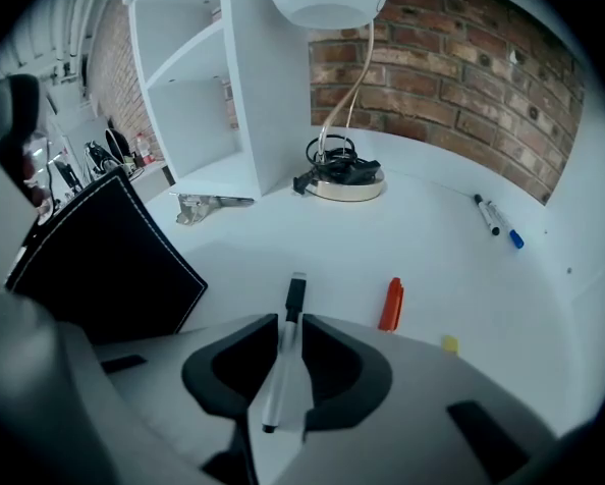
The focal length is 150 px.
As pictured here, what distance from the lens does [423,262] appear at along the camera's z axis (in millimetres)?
146

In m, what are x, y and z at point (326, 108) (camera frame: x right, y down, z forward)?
(0.069, -0.360, 0.334)

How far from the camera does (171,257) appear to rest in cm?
8.8

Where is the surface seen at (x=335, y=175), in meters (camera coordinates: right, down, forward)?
(0.047, -0.093, 0.203)

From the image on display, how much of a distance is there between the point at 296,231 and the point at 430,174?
344 mm

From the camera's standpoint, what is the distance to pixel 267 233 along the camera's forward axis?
0.18 meters

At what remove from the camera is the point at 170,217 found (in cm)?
21.4

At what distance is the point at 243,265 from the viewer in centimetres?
14.9

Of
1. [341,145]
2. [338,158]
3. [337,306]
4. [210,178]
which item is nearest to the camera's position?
[337,306]

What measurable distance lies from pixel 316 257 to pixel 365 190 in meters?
0.13

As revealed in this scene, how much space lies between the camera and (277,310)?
0.403ft

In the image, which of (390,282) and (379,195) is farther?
(379,195)

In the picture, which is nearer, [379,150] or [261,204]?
[261,204]

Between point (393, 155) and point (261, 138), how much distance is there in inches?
11.27

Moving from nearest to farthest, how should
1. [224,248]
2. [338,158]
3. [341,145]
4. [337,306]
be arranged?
1. [337,306]
2. [224,248]
3. [338,158]
4. [341,145]

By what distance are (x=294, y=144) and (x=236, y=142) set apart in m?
0.27

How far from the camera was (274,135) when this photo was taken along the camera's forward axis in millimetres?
212

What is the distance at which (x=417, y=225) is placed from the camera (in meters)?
0.19

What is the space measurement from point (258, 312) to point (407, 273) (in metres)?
0.15

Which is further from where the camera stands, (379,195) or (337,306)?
(379,195)

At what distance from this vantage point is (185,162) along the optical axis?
1.001 ft

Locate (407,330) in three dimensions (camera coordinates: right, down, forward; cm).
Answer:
(8.6, 7.1, 10.2)

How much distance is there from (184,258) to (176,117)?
35.7cm
